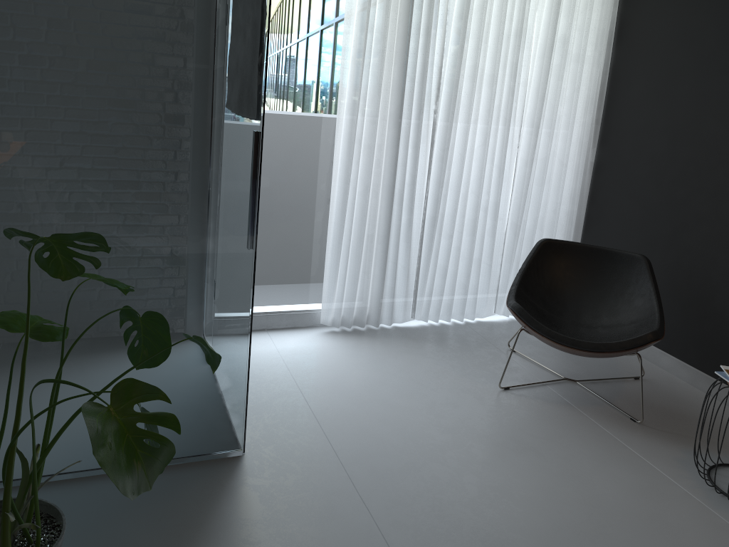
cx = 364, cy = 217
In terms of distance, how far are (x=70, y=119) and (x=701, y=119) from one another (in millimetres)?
3152

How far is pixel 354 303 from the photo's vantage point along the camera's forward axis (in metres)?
3.78

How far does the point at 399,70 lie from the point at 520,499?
2.27 metres

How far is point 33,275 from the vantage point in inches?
80.9

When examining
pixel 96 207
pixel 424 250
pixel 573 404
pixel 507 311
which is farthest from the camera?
pixel 507 311

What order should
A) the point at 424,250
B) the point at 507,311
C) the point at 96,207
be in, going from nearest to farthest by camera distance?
the point at 96,207 → the point at 424,250 → the point at 507,311

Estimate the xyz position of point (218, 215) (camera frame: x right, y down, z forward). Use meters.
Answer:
(-0.52, -0.01, 2.23)

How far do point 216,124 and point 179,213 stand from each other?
1.09 ft

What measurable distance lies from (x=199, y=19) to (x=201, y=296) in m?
0.96

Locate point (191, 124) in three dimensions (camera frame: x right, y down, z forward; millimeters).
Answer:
(-584, -312, 2128)

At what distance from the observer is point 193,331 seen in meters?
2.30

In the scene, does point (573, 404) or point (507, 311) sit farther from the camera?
point (507, 311)

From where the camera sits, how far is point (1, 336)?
206 cm

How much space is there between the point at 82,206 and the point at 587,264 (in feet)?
8.88

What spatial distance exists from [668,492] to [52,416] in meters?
2.27

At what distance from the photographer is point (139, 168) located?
210 centimetres

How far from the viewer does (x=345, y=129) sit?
3.55m

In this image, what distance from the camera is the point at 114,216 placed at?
6.91 ft

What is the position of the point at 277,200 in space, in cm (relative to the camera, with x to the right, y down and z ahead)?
(-50, -10, 361)

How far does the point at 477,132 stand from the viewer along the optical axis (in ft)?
12.7

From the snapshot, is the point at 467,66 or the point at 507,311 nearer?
the point at 467,66

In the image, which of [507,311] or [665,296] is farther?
[507,311]

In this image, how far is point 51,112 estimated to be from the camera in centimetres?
196
